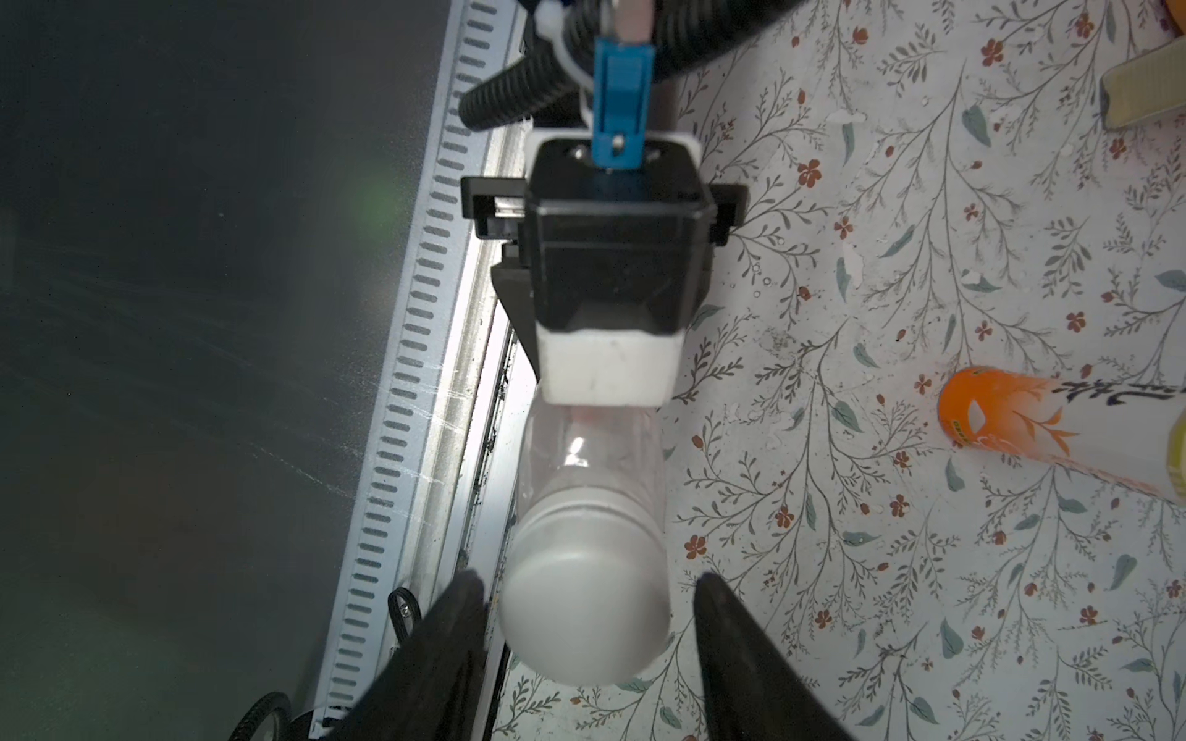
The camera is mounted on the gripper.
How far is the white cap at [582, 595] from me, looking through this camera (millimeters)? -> 86 millimeters.
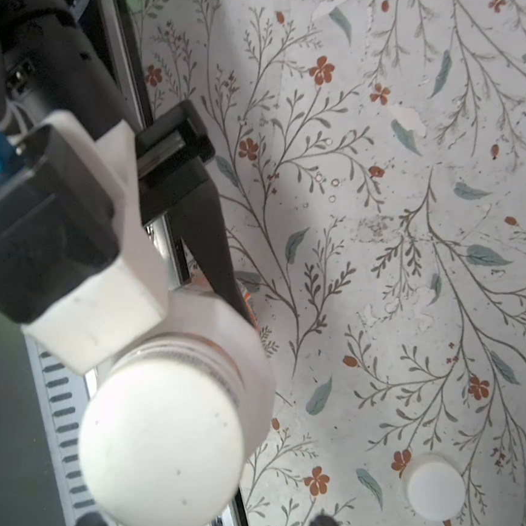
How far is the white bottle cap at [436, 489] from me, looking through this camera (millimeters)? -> 283 millimeters.
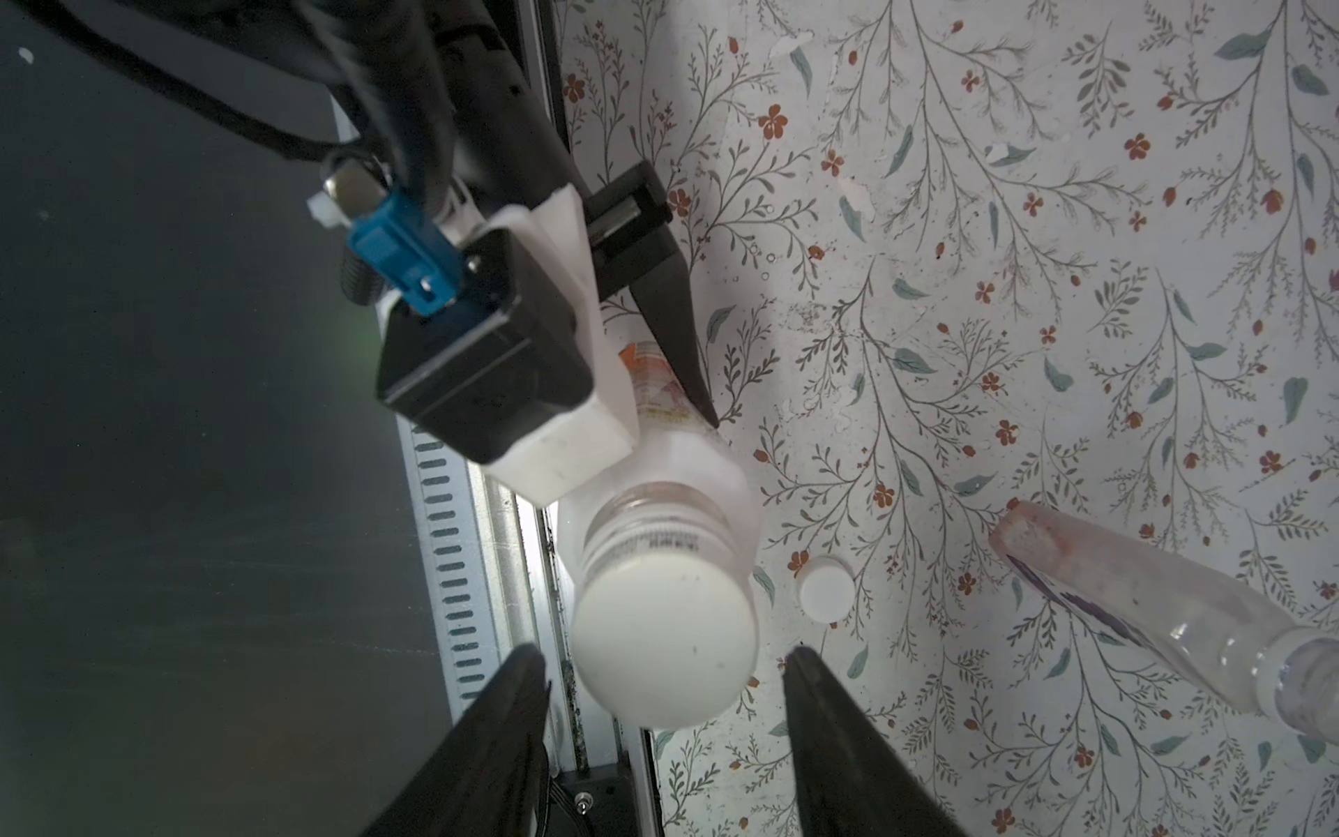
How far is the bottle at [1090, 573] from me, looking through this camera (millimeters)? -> 260 millimeters.
